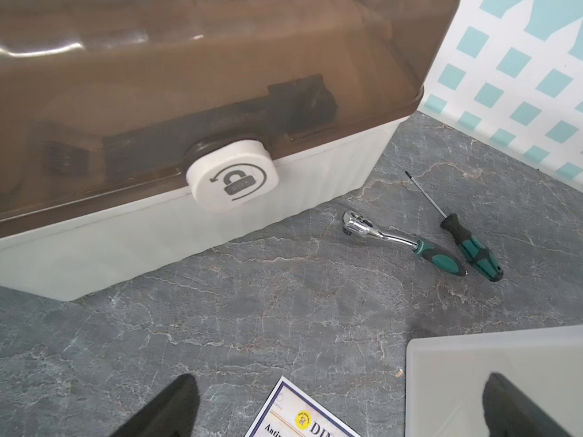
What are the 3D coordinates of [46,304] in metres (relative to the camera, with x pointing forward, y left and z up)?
(0.281, 0.201, -0.068)

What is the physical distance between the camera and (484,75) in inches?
15.01

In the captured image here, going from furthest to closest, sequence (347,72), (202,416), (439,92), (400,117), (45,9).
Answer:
(439,92) → (202,416) → (400,117) → (347,72) → (45,9)

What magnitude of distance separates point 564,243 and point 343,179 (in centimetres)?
32.9

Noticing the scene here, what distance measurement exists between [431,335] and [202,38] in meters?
0.30

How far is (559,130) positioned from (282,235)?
16.99 inches

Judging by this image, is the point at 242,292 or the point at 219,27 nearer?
the point at 219,27

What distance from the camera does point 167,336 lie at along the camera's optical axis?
27.6 cm

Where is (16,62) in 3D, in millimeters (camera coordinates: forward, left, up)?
(115, 90, 48)

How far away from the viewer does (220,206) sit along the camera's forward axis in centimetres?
19.7

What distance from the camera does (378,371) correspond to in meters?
0.27

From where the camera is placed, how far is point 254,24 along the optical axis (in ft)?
0.43

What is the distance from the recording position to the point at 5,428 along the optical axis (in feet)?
0.81

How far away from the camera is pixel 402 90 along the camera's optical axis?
0.20m

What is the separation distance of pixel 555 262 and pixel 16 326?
0.56m

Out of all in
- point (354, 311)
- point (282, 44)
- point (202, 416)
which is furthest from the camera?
point (354, 311)

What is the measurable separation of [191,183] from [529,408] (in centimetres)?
16.8

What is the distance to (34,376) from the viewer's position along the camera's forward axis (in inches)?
10.21

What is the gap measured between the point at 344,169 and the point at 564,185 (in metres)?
0.38

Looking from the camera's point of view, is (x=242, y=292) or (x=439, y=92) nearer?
(x=242, y=292)

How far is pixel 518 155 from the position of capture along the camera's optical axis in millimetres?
439

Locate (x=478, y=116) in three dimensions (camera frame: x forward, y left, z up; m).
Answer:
(0.428, -0.294, 0.151)
